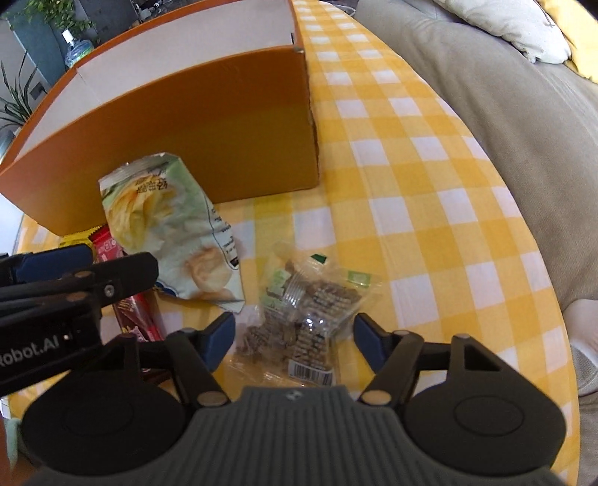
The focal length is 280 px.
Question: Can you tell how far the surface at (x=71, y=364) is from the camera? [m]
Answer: Estimated at 0.062 m.

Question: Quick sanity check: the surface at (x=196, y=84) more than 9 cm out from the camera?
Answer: Yes

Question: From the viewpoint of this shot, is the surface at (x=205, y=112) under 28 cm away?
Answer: Yes

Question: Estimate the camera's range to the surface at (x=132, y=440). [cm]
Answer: Depth: 3.8 cm.

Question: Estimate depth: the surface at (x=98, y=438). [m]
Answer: Its depth is about 0.036 m.

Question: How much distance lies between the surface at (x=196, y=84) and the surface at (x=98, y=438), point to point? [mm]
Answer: approx 148 mm

